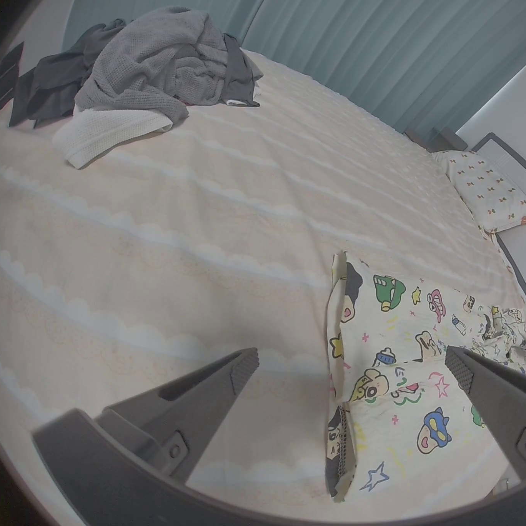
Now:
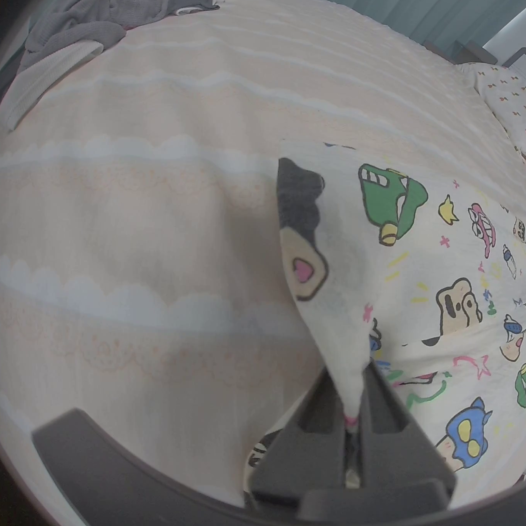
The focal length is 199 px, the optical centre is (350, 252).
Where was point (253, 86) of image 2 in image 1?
[309, 221]
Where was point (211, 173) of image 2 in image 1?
[303, 290]
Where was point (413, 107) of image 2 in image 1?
[398, 223]
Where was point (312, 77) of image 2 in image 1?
[339, 209]
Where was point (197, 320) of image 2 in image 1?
[308, 366]
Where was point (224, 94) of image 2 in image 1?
[294, 228]
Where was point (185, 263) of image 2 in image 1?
[299, 339]
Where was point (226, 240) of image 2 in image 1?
[317, 328]
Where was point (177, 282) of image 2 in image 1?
[297, 348]
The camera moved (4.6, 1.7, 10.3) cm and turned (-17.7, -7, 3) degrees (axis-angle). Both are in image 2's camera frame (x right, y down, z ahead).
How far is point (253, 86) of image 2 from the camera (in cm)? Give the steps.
Same point in image 1: (309, 221)
Lens distortion: too large to triangulate
Depth by eye ~ 11.0 cm
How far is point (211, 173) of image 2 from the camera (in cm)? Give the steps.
Same point in image 1: (303, 290)
Lens distortion: too large to triangulate
Depth by eye ~ 7.9 cm
